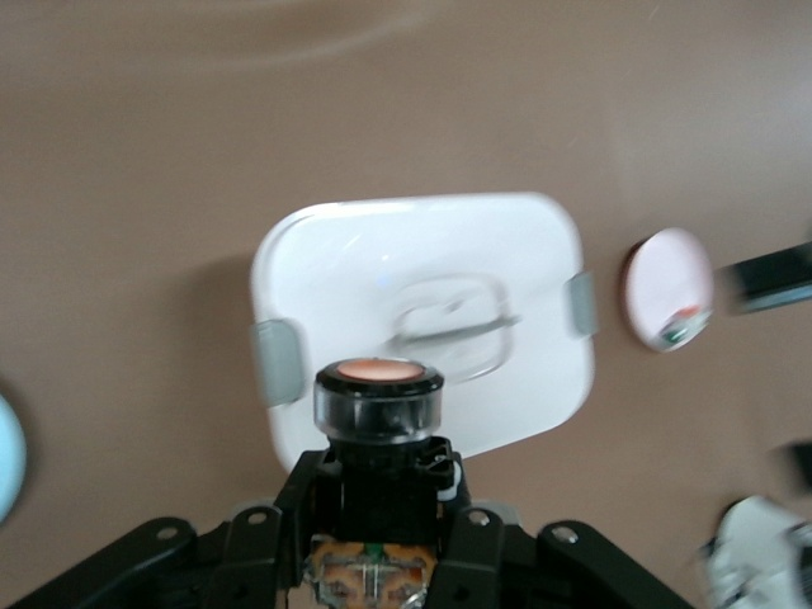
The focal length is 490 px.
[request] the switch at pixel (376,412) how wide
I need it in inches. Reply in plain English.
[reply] Looks like 1.4 in.
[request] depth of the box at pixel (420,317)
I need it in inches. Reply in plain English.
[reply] 17.1 in.
